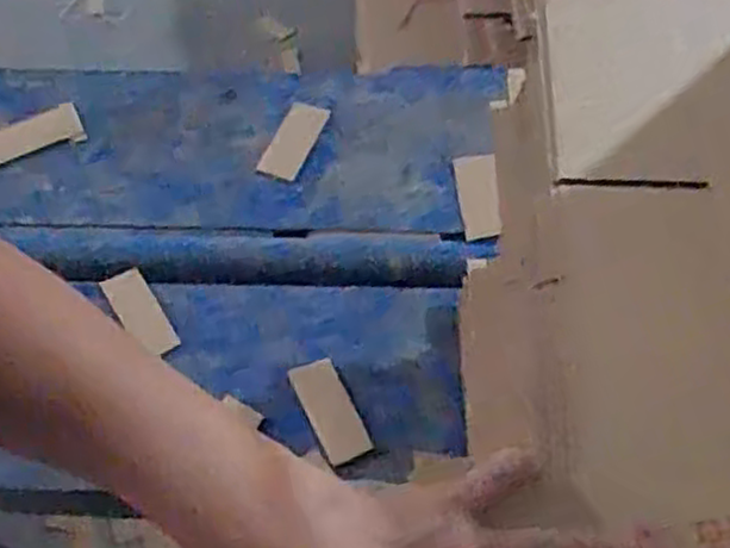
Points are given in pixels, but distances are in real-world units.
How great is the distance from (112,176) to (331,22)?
4.099ft

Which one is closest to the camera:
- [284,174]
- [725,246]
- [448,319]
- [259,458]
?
[259,458]

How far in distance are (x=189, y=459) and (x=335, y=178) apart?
0.48m

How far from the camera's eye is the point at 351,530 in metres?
0.32

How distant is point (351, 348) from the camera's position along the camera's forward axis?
27.31 inches

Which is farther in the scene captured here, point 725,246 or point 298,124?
point 298,124

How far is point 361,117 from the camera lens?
31.08 inches

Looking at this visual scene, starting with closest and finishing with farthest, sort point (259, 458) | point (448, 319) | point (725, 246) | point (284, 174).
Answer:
point (259, 458), point (725, 246), point (448, 319), point (284, 174)

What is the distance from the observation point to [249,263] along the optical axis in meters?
0.73

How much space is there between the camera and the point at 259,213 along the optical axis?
0.75m

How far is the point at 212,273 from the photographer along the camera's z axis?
28.47 inches

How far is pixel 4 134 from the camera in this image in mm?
770

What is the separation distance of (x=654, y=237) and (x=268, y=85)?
44.2cm

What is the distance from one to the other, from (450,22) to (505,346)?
113.5 centimetres

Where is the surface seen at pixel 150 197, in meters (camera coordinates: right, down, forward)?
(-0.188, -0.067, 0.754)

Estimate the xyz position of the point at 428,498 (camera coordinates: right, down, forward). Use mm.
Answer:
(25, 88, 342)

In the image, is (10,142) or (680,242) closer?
(680,242)

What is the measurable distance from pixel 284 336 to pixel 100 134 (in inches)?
10.27

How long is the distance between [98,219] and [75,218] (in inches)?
0.79

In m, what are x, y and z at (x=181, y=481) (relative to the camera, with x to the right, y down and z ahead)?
(-0.066, 0.075, 0.312)

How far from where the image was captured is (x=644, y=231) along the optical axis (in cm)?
47.5

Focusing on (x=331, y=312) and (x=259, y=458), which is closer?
(x=259, y=458)

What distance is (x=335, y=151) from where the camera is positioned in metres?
0.78
